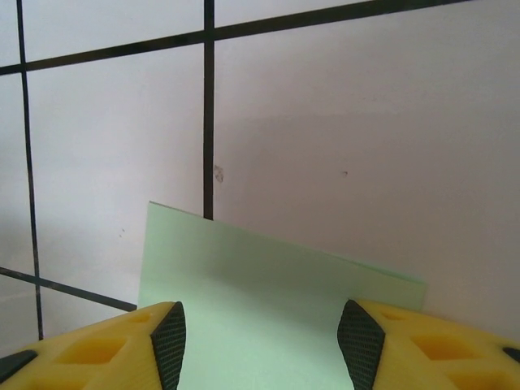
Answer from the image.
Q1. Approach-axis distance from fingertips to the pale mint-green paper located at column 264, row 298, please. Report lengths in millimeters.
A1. about 10 millimeters

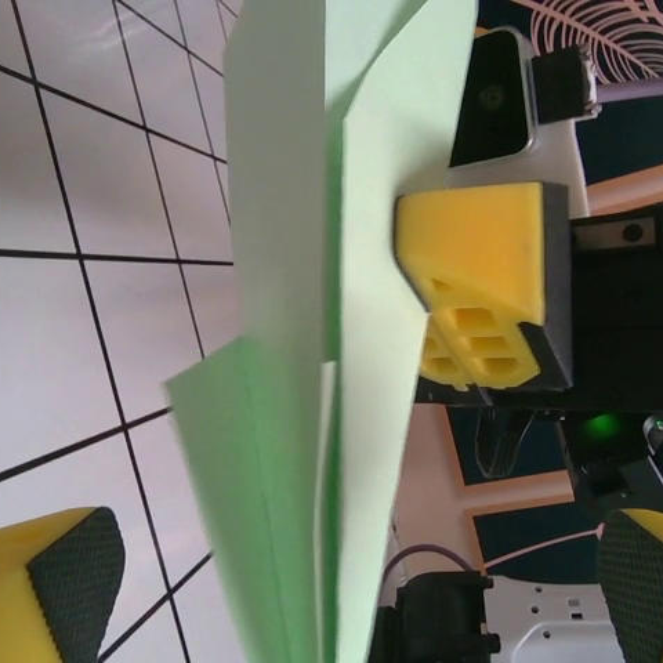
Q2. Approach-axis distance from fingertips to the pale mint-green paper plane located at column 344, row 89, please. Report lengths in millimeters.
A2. about 46 millimeters

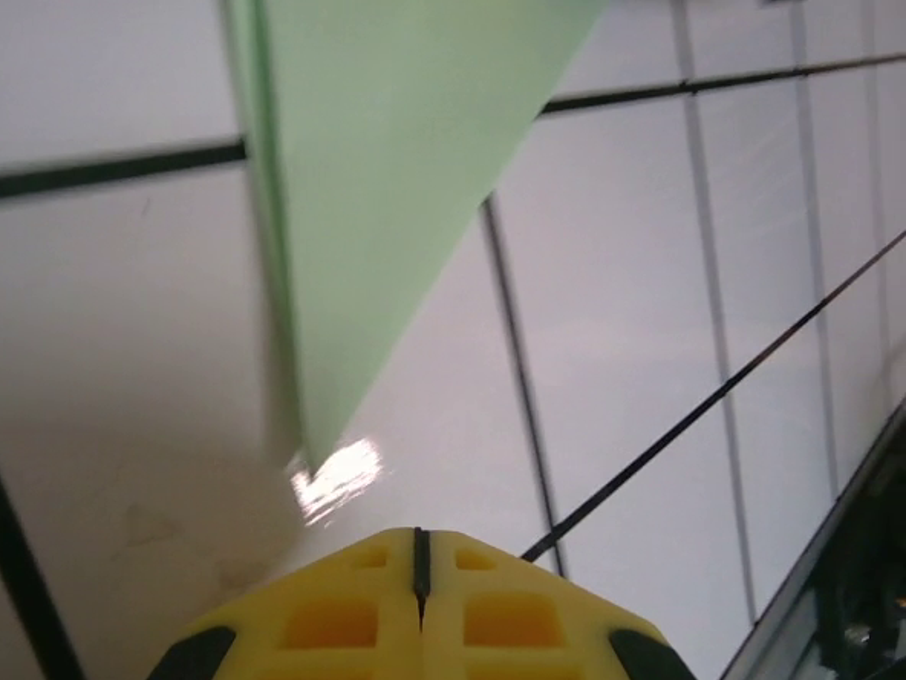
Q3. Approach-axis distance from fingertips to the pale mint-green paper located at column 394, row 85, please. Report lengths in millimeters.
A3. about 55 millimeters

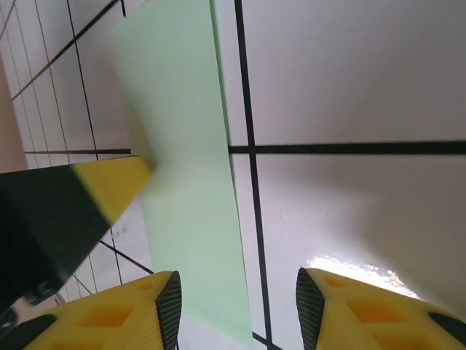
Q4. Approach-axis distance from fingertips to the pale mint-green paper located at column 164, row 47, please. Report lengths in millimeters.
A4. about 108 millimeters

